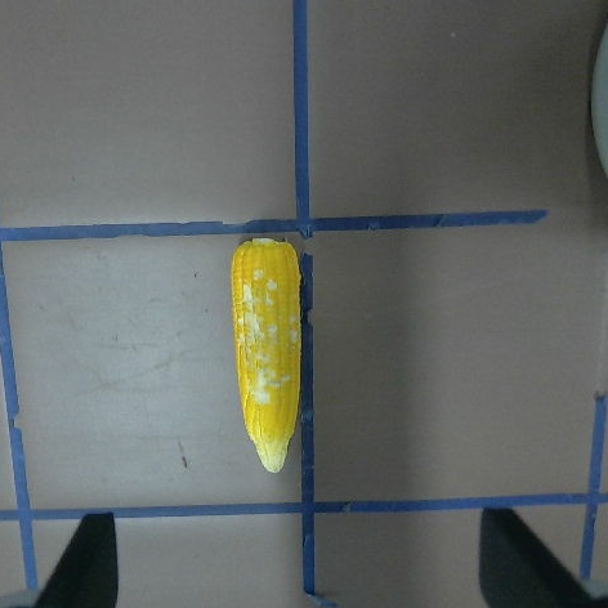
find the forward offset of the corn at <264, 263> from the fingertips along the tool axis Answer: 0.259 m forward.
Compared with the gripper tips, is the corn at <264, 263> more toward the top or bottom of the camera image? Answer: Top.
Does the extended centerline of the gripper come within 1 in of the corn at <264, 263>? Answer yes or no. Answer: No
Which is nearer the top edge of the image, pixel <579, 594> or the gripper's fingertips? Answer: The gripper's fingertips.
